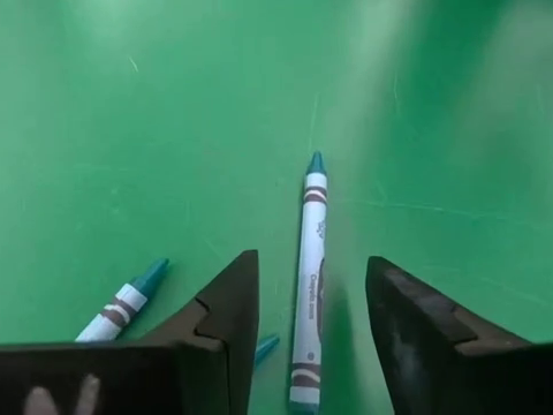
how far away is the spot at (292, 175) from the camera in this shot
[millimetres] 152
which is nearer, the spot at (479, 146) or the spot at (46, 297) spot at (46, 297)
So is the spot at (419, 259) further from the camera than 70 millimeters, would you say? Yes.
